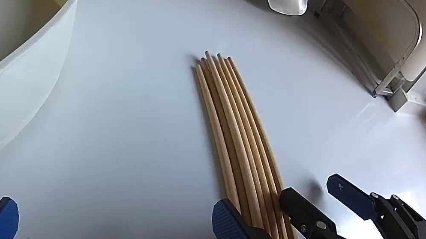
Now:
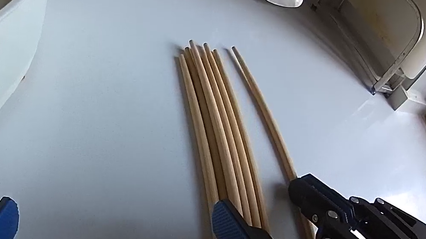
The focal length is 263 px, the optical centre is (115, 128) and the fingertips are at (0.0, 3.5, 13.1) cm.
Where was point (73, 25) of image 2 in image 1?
[96, 36]
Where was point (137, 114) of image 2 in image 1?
[161, 121]
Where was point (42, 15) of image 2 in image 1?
[71, 29]
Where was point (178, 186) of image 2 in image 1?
[201, 187]
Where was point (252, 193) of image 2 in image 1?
[267, 193]
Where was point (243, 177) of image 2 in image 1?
[259, 178]
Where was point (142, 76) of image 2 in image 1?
[163, 86]
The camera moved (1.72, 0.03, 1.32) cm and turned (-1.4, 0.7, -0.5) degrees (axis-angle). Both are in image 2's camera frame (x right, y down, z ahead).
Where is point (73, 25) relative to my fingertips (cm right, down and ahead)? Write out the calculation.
Match in image 1: (96, 36)
Lens distortion: too large to triangulate
Depth ~ 22.8 cm
Right of the camera ~ -3.8 cm
Down from the camera ~ -9.6 cm
From the fingertips = (right, down, depth) - fingertips = (-3.8, -9.6, 22.8) - (0.0, 3.5, 13.1) = (-3.8, -13.1, 9.7) cm
Between the fingers? no
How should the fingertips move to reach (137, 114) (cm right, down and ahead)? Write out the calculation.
Match in image 1: (161, 121)
Lens distortion: small
With the camera's turn undone = (161, 121) rotated by (1.4, -0.7, 0.5) degrees = (158, 115)
Parallax in x = 158 - 137 = 21 px
Pixels from centre = 158 - 115 = 43 px
Depth = (focal length * move right - pixels from centre * move ahead) / parallax = (263 * 1.72 - 43 * 1.32) / 21 = (452.36 - 56.76) / 21 = 395.6 / 21 = 18.8 cm
Right of the camera = (x - centre x) * depth / focal length = (137 - 115) * 18.8 / 263 = 1.6 cm
Down from the camera = (y - centre y) * depth / focal length = (114 - 128) * 18.8 / 263 = -1.0 cm
From the fingertips = (right, down, depth) - fingertips = (1.6, -1.0, 18.8) - (0.0, 3.5, 13.1) = (1.6, -4.5, 5.7) cm
Between the fingers? no
